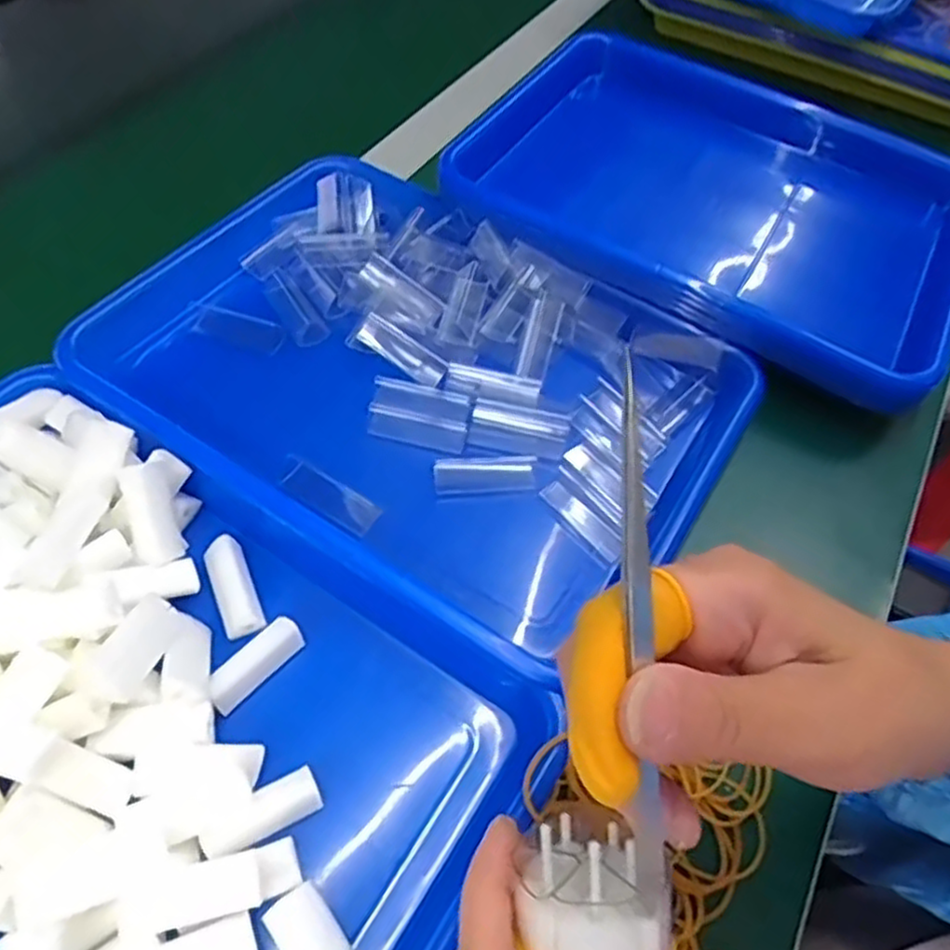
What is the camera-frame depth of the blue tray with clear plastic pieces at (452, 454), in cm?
41.0
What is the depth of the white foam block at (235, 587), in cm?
33.6
